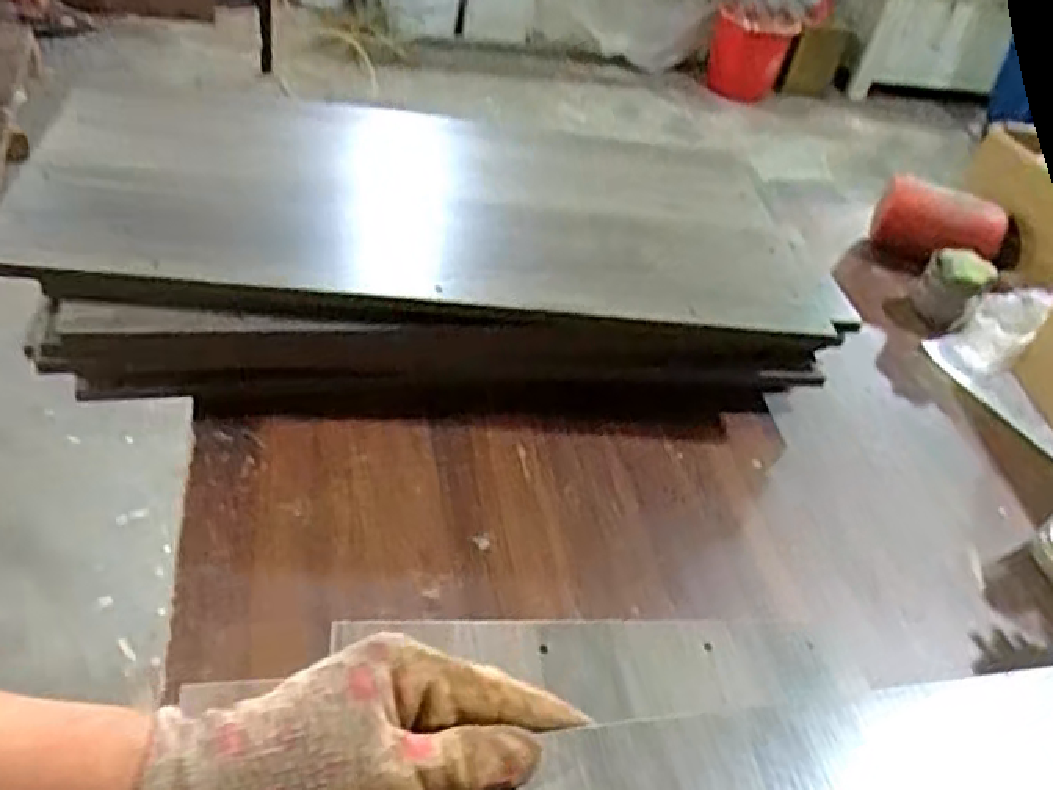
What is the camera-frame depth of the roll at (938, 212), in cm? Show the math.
Opposite edges: (874, 207), (1001, 246)
Real size across the line of sight ~ 13.7 cm
Size in pixels = sqrt((1001 - 874)**2 + (246 - 207)**2) = 133 px
Focal length ~ 920 px
Depth = focal length * real size / size in pixels = 920 * 13.7 / 133 = 94.8 cm
